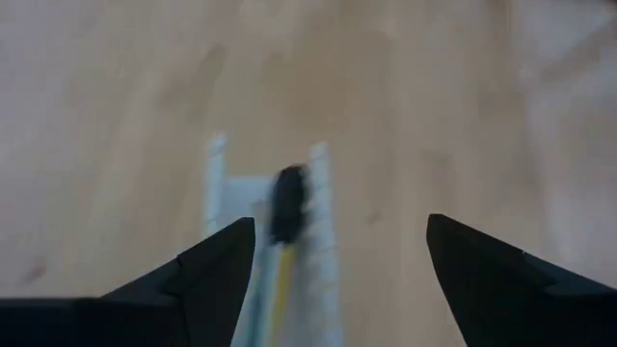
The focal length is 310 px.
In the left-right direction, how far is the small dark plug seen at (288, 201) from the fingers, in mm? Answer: 23 mm to the left.
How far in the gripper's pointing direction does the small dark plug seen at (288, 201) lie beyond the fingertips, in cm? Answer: ~5.9 cm.
